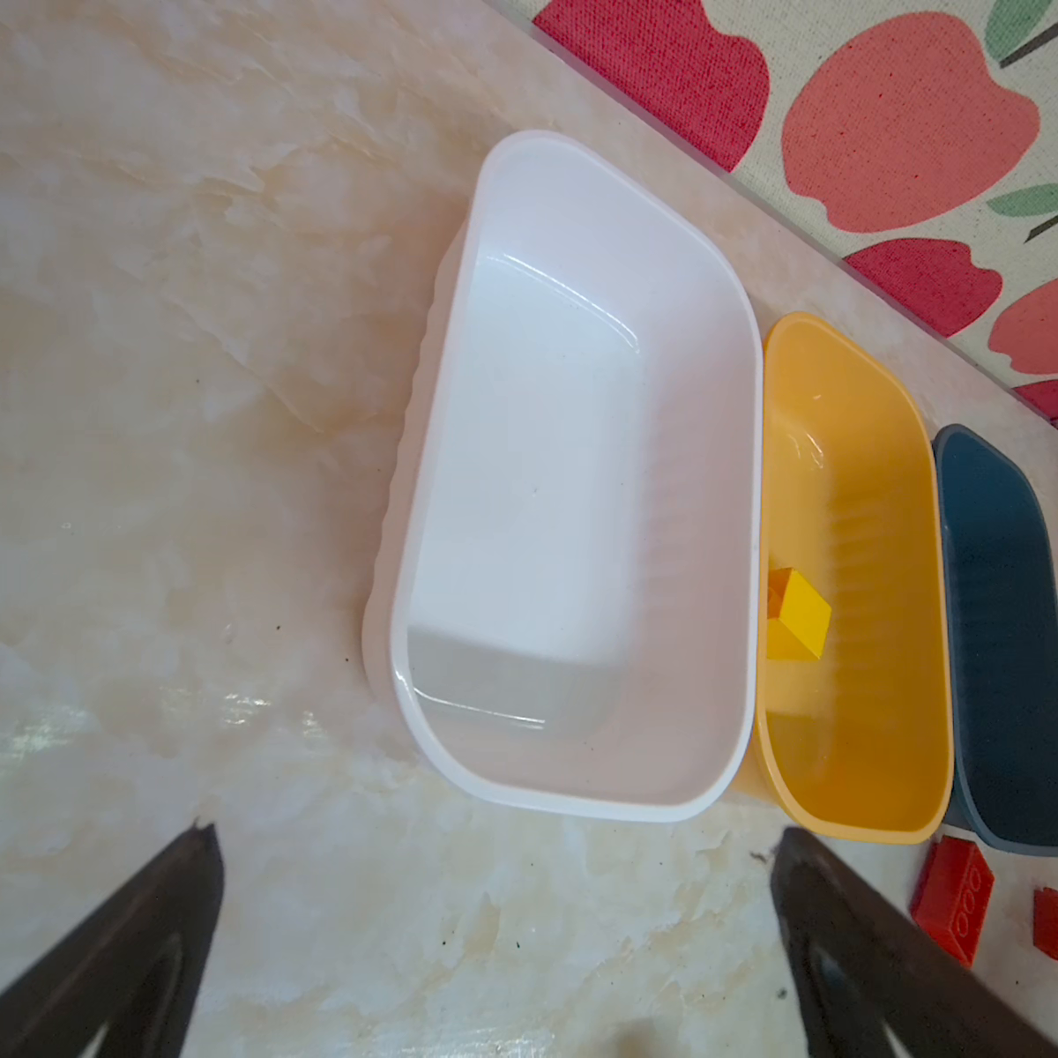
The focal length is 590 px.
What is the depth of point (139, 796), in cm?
18.9
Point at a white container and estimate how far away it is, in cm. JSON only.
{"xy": [557, 629], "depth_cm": 28.0}
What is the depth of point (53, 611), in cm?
18.6
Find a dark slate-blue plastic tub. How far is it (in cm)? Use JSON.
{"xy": [1016, 758], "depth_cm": 41.8}
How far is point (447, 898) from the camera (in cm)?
23.4
